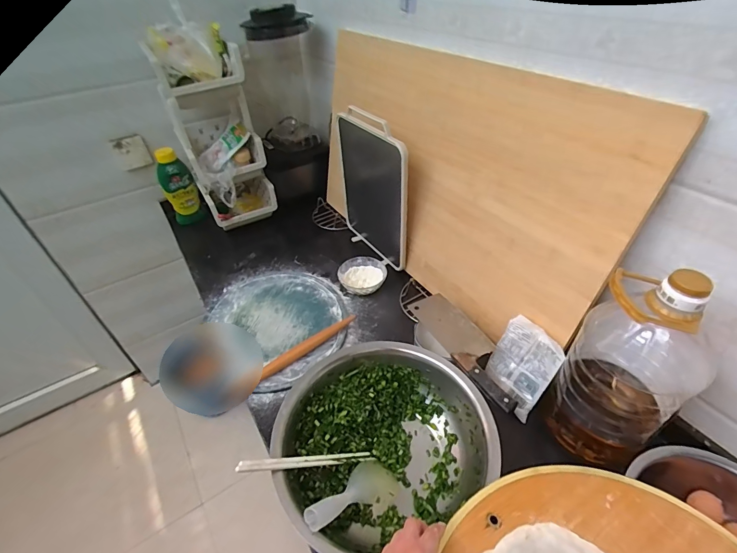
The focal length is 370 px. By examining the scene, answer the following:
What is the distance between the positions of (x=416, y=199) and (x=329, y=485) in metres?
0.630

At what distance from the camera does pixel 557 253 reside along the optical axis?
0.627 metres

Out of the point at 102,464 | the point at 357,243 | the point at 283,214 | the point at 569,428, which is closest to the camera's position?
the point at 569,428

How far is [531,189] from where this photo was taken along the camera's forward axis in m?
0.645

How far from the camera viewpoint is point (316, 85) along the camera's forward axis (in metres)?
1.250

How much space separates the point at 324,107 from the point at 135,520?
155.8 centimetres

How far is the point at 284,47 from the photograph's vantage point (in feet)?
3.692

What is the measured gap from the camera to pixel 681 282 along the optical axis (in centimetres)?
44.1

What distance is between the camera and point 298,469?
0.584 m

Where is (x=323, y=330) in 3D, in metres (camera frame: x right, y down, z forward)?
(-0.104, 0.126, 0.850)

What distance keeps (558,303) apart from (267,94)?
3.499 ft

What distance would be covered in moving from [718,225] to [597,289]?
162 mm

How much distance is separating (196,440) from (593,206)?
1.593m

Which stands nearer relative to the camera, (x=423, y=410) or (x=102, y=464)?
(x=423, y=410)

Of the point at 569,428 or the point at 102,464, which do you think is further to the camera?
the point at 102,464

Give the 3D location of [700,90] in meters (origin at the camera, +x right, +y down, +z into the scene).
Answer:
(0.400, -0.224, 0.443)

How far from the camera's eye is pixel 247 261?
3.569 feet

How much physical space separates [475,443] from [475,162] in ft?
1.676

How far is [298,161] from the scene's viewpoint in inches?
48.60

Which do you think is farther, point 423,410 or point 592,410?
point 423,410

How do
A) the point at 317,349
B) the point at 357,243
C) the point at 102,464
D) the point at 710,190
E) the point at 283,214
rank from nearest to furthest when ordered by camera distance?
1. the point at 710,190
2. the point at 317,349
3. the point at 357,243
4. the point at 283,214
5. the point at 102,464

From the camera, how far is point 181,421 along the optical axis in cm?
151.6

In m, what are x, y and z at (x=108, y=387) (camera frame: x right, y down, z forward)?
(-1.135, 0.486, 1.610)
